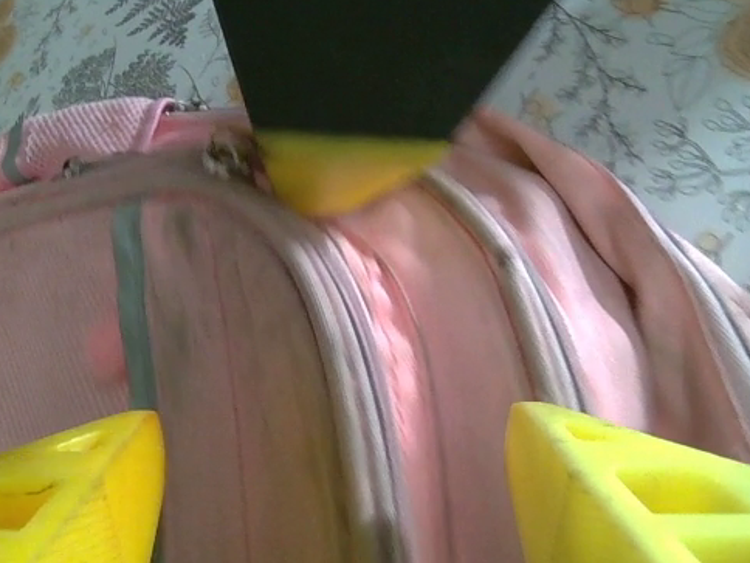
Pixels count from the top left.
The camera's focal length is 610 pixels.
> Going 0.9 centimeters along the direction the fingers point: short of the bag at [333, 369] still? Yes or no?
yes
